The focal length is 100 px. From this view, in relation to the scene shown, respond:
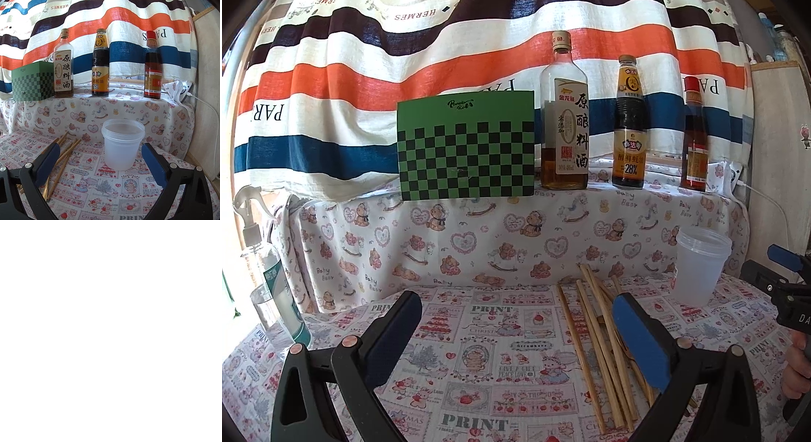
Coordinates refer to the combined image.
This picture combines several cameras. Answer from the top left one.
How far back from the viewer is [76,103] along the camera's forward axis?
30.3 cm

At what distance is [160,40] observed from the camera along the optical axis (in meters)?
0.27

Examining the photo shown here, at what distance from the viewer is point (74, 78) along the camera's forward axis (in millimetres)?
368

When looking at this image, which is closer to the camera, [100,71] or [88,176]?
[88,176]

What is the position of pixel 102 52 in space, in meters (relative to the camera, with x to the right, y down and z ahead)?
(-0.020, -0.183, 0.296)

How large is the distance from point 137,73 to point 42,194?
41.0cm

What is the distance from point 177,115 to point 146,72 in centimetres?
17.8

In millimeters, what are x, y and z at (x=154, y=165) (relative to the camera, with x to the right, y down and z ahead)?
(40, 48, 77)

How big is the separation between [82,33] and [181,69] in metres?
0.38

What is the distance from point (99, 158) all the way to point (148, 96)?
25.0 cm

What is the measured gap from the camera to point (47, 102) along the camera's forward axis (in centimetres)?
30.4

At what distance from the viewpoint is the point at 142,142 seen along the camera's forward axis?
330mm

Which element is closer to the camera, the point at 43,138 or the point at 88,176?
the point at 88,176

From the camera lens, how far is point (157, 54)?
0.29 metres

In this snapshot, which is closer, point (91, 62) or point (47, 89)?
point (47, 89)

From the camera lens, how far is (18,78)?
260 millimetres

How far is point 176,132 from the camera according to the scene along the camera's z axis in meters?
0.31
